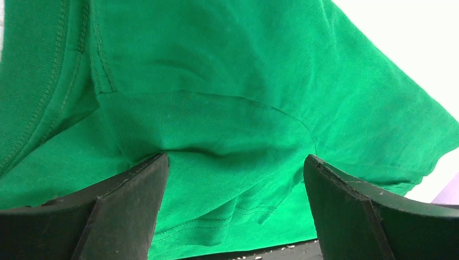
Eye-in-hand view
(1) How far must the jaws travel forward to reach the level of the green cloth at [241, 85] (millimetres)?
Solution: 33
